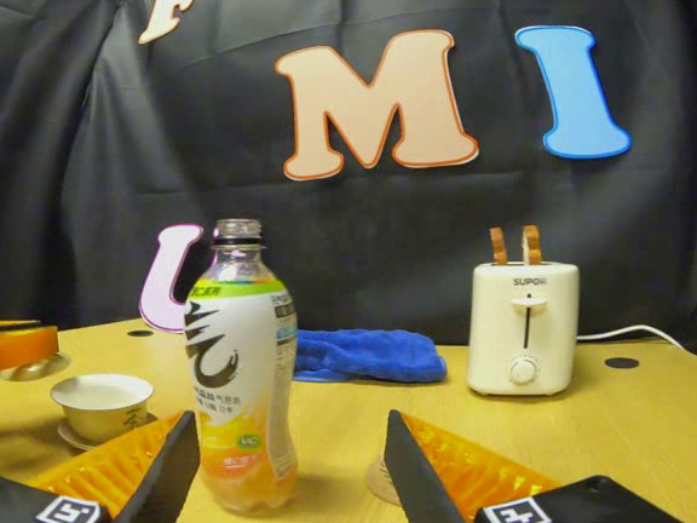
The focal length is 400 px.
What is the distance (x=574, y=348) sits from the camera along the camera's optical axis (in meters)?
0.379

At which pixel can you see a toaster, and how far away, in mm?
[523,329], 388 mm

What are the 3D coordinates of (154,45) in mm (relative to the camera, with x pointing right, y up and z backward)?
(-605, 797, -957)

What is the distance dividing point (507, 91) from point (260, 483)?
2.409 ft

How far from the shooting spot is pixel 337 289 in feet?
2.506

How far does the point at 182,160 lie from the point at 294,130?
32.7cm

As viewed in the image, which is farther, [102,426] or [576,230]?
[576,230]

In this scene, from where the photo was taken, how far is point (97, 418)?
22.3 centimetres

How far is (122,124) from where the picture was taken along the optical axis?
95.6cm

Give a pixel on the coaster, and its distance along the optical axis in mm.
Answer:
(379, 477), 256 mm

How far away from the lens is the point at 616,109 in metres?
0.520

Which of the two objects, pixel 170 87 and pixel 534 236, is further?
pixel 170 87

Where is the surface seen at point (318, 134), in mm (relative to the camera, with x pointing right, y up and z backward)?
(-56, 292, -750)

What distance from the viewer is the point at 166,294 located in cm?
82.1

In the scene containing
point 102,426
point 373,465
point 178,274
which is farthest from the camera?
point 178,274

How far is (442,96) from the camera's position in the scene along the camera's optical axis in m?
0.654

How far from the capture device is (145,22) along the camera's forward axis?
0.957 meters

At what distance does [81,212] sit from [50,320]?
0.370 metres

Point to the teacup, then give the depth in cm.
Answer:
[101,403], 23.7 cm

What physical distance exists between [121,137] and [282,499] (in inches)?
45.18

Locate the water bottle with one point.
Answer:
[242, 374]

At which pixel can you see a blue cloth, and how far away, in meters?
[368,356], 0.522 meters
